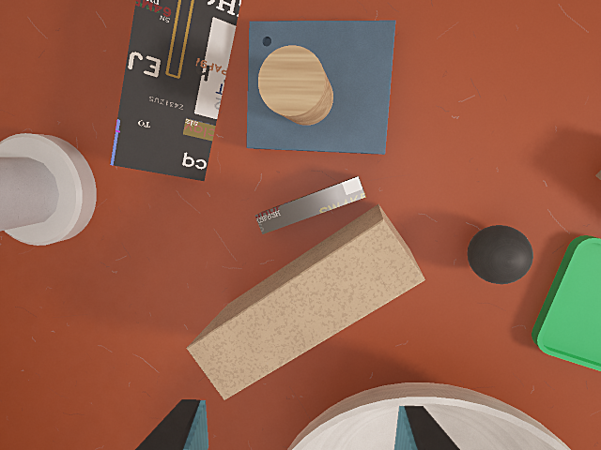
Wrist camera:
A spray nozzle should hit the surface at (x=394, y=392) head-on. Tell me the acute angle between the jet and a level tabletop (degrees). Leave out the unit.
7
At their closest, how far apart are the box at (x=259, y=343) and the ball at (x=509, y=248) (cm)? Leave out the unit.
3.6
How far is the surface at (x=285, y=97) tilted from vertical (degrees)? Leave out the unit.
90
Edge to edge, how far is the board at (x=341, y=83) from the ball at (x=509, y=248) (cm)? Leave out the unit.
8.2
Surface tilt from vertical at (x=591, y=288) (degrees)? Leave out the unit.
90
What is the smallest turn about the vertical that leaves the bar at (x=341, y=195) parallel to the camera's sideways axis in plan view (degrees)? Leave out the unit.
21
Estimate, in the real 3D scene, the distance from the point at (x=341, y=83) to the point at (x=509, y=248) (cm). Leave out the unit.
15.3
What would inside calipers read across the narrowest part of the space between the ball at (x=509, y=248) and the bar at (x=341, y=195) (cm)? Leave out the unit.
7.7
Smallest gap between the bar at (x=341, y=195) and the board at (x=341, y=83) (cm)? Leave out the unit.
1.6
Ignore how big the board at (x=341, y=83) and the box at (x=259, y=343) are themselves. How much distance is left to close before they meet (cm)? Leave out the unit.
3.6
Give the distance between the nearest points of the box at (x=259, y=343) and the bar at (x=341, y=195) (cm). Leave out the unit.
1.1
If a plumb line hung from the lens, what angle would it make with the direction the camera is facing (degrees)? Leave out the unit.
13
